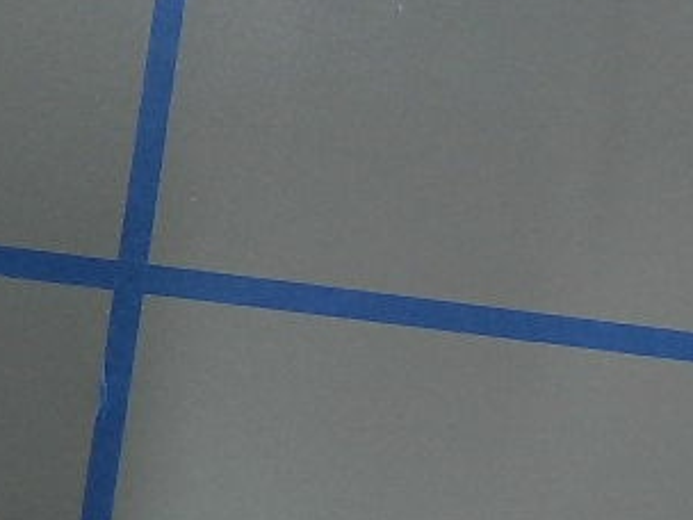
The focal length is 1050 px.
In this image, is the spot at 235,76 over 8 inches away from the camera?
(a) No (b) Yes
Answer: (b) Yes
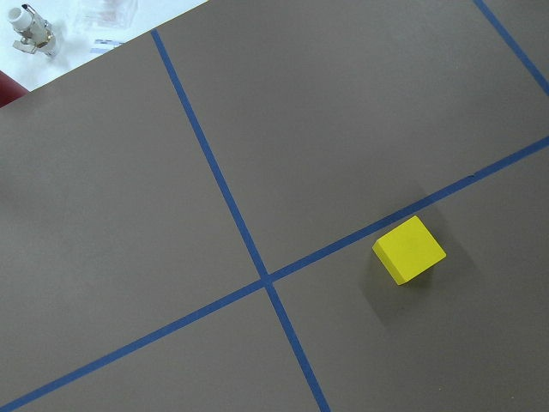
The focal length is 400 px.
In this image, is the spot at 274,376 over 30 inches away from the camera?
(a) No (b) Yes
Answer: (a) No
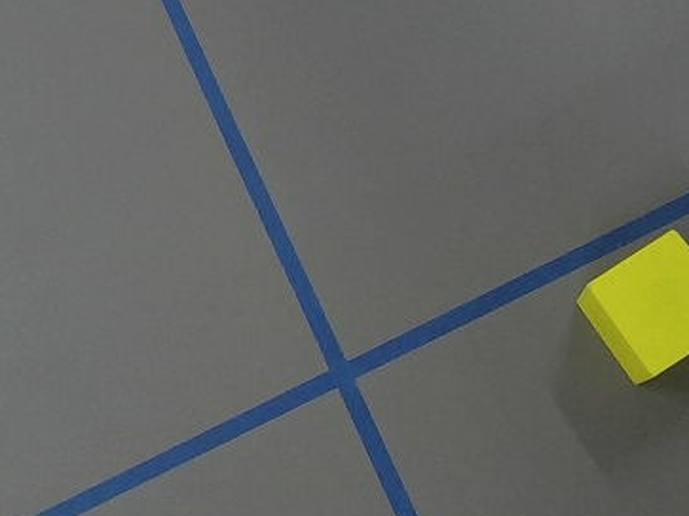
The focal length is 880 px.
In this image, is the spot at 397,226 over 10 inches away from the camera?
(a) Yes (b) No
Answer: (a) Yes
